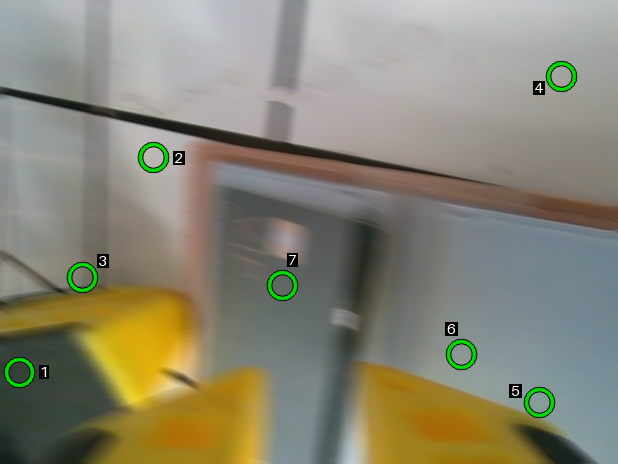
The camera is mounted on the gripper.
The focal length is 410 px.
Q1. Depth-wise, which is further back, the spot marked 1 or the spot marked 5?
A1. The spot marked 1

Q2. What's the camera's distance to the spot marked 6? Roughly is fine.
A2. ~4 inches

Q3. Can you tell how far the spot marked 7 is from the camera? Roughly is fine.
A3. ~5 inches

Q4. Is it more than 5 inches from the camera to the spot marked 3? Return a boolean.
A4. True

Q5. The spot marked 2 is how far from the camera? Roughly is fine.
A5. ~6 inches

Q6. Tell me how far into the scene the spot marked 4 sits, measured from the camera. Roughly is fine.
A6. ~3 inches

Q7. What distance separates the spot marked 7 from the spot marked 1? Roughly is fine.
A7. ~3 inches

